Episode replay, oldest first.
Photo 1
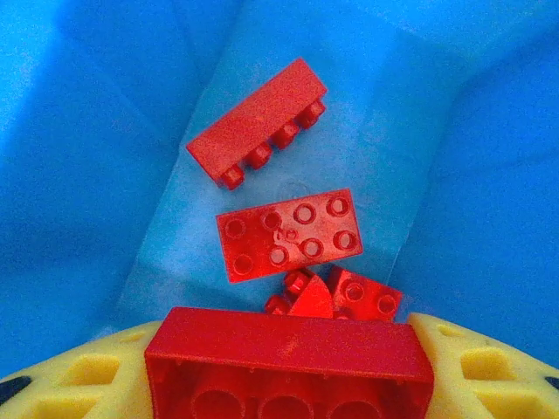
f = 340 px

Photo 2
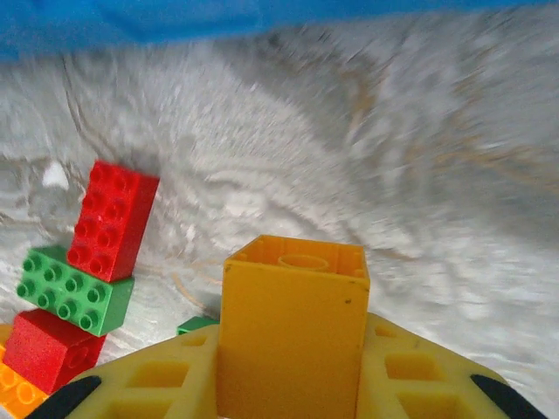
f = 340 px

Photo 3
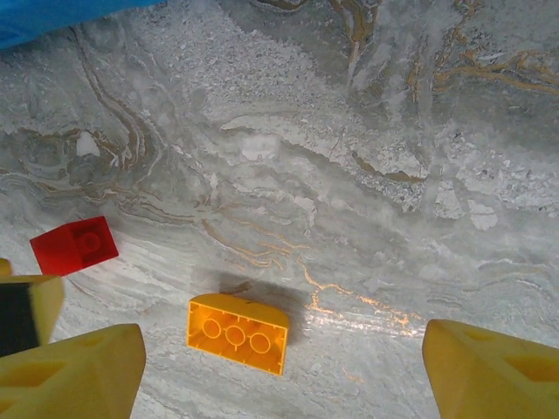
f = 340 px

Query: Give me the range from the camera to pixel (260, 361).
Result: From where the picture was taken, pixel (260, 361) is about 20.1 centimetres away.
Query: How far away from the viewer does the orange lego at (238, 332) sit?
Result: The orange lego at (238, 332) has a depth from the camera of 20.8 centimetres.
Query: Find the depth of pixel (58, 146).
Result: The distance between the lens and pixel (58, 146) is 25.2 centimetres.
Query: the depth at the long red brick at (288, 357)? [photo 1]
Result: From the lens, the long red brick at (288, 357) is about 6.7 centimetres away.
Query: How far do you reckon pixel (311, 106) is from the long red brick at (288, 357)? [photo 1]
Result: The distance from pixel (311, 106) to the long red brick at (288, 357) is 11.5 centimetres.
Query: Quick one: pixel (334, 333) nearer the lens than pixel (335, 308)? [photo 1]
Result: yes
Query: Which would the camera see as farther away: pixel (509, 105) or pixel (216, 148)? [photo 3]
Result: Out of pixel (509, 105) and pixel (216, 148), the one further from the camera is pixel (216, 148).
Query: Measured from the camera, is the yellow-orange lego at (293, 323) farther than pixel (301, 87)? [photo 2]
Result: no
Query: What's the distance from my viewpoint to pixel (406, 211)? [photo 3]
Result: The camera sees pixel (406, 211) at a depth of 18.2 centimetres.
